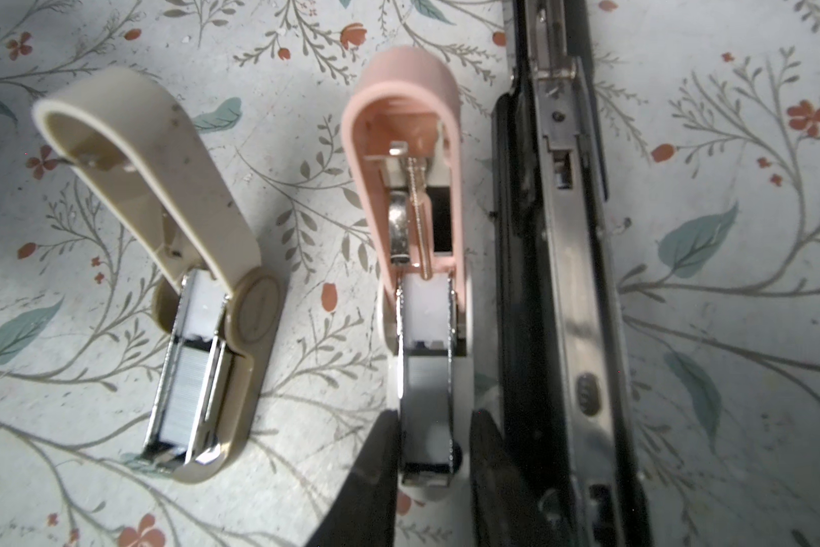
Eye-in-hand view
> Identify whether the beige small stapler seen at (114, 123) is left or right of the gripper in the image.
Left.
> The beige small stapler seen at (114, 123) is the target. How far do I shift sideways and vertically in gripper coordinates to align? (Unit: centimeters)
Left 6.0 centimeters and up 7.6 centimeters.
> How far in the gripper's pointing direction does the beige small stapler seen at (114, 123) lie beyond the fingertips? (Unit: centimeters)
0.6 centimeters.
